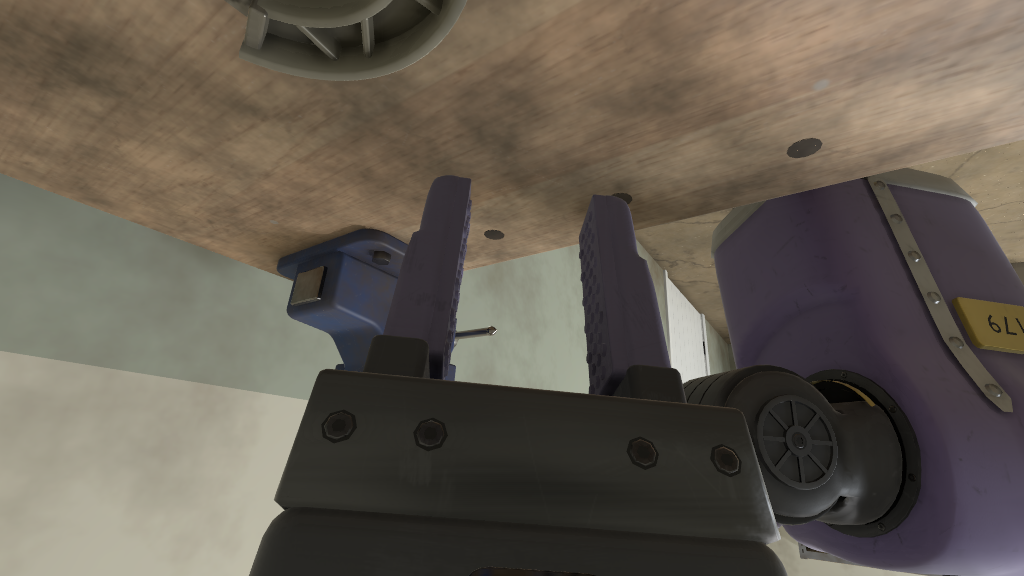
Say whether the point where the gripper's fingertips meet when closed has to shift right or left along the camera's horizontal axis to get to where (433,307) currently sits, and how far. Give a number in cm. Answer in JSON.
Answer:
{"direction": "left", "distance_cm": 2.0}

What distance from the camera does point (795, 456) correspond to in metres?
0.264

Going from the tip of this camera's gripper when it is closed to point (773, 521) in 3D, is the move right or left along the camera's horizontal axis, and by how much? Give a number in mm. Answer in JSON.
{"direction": "right", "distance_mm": 32}

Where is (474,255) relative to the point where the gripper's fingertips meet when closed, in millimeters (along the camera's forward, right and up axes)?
(327, -42, 10)

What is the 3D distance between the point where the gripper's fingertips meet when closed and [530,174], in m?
0.203

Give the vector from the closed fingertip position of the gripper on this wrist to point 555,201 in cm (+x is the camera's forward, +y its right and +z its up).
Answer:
(22.5, 2.9, 4.5)

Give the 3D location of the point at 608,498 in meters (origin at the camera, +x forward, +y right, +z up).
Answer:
(0.063, 0.013, -0.029)

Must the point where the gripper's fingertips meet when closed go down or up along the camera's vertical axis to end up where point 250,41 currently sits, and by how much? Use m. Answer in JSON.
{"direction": "up", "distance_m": 0.058}

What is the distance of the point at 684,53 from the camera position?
222mm

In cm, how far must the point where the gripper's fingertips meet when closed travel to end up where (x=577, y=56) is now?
14.0

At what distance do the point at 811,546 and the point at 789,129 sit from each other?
307 millimetres

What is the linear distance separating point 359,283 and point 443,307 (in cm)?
37.1

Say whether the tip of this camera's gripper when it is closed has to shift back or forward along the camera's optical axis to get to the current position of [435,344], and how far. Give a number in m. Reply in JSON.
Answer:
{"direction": "back", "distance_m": 0.041}

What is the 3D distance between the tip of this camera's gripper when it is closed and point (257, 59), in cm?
10.6

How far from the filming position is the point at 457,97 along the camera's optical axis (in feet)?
0.849

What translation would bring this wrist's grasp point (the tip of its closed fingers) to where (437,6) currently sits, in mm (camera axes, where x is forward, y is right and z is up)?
(7, -27, 62)

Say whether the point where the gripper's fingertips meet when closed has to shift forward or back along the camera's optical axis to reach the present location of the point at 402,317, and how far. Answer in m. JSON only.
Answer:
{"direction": "back", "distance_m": 0.039}

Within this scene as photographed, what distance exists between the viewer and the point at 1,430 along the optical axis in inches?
17.56

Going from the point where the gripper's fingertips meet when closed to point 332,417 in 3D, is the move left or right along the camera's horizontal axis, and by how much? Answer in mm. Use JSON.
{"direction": "left", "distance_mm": 30}

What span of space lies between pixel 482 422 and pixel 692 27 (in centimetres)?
21.8
